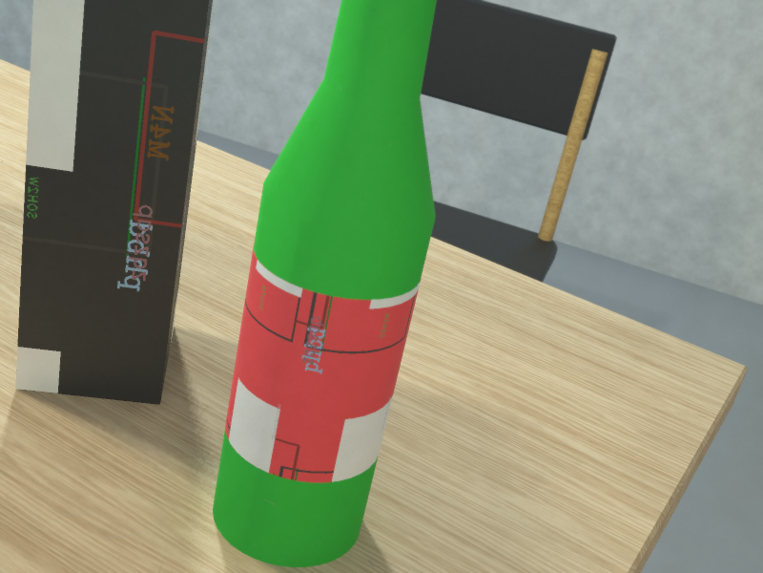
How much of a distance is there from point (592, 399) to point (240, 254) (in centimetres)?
22.8

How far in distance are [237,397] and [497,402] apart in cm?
19.0

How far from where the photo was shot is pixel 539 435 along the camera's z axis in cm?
49.0

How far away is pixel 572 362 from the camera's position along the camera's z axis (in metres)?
0.566

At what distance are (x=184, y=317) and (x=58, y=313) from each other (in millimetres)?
107

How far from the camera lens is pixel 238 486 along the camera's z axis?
1.200 feet

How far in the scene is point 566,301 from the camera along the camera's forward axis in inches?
25.24

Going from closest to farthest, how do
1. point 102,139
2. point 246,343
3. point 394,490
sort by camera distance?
point 246,343
point 102,139
point 394,490

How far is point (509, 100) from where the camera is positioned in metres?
1.804

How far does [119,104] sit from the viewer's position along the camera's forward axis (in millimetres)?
385

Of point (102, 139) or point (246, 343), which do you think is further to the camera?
point (102, 139)

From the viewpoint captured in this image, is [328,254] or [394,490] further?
[394,490]

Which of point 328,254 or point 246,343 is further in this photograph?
point 246,343

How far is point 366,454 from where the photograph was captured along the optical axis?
0.363m

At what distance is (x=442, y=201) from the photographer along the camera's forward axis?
3263 millimetres

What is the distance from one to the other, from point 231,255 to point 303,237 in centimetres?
29.4

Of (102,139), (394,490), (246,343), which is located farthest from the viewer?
(394,490)

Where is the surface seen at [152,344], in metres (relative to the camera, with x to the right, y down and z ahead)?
(-0.100, 0.025, 0.433)

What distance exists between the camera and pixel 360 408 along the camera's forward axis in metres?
0.347

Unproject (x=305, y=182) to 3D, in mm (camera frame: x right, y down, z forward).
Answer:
(-24, -33, 315)

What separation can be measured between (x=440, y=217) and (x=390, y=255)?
1.552 meters

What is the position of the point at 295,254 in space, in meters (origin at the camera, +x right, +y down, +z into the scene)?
(-0.028, -0.010, 0.320)

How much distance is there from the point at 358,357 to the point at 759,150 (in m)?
2.814
